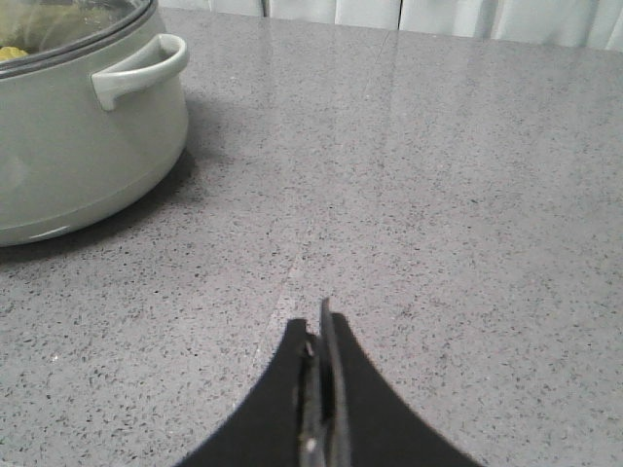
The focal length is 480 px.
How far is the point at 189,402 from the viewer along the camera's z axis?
0.869ft

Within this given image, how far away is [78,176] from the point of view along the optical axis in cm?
31.9

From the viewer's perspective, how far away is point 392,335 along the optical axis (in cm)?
29.7

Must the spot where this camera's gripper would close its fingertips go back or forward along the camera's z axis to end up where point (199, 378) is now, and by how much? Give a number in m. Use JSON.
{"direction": "forward", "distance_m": 0.158}

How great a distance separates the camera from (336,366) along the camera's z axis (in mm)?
89

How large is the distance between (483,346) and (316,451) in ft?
0.71

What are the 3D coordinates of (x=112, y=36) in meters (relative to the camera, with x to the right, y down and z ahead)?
(-0.123, -0.116, 0.303)

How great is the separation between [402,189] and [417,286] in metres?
0.11

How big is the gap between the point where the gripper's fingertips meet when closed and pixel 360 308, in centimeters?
20.0

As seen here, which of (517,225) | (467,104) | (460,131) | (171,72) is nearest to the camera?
(171,72)

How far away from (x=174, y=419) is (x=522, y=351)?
203 mm

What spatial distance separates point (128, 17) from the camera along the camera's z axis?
1.054 ft

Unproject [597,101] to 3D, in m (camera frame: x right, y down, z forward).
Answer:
(0.311, -0.130, 0.521)

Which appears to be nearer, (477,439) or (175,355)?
(477,439)

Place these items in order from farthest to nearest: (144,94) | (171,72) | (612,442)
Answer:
(144,94)
(171,72)
(612,442)

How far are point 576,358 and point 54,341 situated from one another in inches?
12.31

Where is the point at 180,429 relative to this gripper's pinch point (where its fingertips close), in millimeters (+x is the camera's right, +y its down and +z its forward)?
(-70, 77, 137)

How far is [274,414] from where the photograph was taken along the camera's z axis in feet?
0.24

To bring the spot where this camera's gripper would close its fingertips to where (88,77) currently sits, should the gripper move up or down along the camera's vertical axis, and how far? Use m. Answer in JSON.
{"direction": "up", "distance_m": 0.120}

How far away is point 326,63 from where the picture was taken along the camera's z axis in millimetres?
595

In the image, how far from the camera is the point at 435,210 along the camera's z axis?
1.265ft

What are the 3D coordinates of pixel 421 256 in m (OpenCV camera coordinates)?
(0.081, 0.025, 0.348)

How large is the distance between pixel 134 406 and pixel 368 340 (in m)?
0.14

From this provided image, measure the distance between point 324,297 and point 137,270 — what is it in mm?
132

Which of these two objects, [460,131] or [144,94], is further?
[460,131]

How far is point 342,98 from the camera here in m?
0.53

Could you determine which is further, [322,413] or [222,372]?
[222,372]
